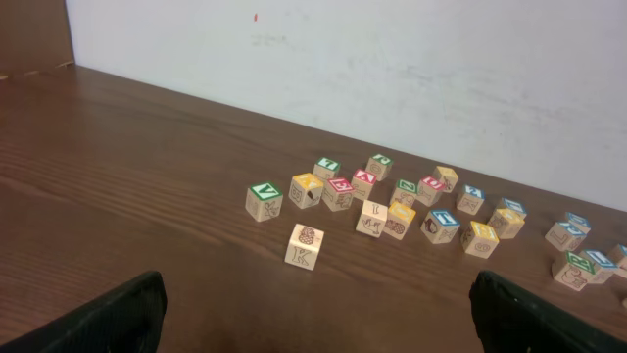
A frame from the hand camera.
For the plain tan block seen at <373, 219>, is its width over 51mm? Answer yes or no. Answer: no
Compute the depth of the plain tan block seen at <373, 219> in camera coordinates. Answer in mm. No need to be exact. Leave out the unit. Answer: 368
